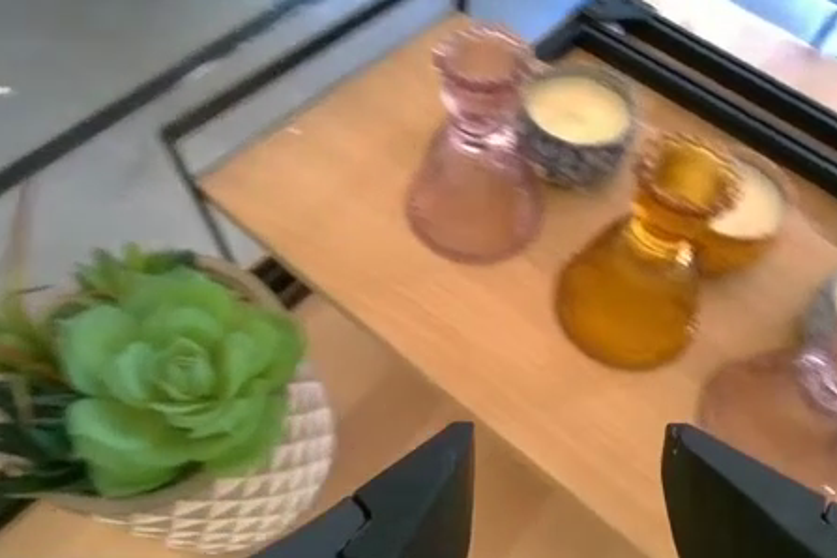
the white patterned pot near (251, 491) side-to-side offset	Left: 13.4 cm
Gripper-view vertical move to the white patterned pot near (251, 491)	Down
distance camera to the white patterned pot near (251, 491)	28.8 cm
